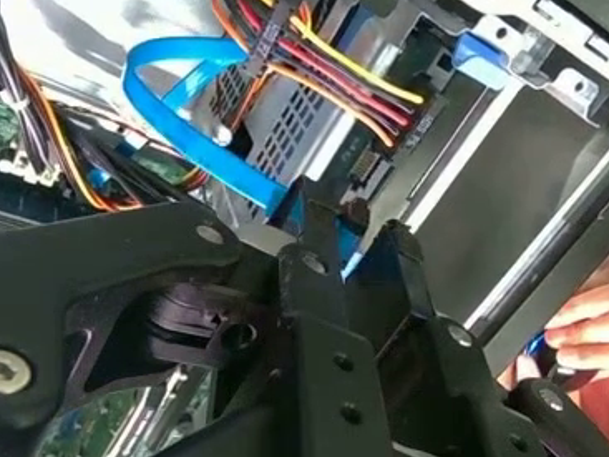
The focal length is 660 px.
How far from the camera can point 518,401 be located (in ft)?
0.378

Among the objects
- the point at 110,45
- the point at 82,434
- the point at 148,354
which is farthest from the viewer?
the point at 82,434

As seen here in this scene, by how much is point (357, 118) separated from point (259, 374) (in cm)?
11.8

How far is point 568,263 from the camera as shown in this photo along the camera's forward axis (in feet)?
0.742

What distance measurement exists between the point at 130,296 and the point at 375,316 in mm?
60

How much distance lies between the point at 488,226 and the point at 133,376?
0.190 metres

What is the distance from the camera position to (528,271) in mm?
232

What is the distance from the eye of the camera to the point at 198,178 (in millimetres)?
289

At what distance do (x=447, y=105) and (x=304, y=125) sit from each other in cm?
5.0

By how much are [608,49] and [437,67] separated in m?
0.048

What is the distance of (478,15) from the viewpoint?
0.185 metres

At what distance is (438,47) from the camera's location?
19.2 cm

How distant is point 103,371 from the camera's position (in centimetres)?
9.9

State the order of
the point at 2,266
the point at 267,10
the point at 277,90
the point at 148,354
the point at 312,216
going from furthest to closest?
1. the point at 277,90
2. the point at 267,10
3. the point at 312,216
4. the point at 148,354
5. the point at 2,266

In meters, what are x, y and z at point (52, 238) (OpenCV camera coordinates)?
(-0.035, 0.001, 0.090)

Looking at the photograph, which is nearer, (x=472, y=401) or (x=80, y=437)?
(x=472, y=401)

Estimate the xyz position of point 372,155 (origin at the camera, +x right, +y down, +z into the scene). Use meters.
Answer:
(0.021, -0.023, 0.208)

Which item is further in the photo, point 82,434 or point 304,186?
point 82,434

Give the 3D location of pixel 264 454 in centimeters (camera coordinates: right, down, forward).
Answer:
(-0.5, 2.7, 7.7)

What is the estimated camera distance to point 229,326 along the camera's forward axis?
0.110m

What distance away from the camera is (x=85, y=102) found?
1.078ft

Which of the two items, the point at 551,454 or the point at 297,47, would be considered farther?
the point at 297,47

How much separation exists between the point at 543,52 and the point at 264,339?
5.43 inches
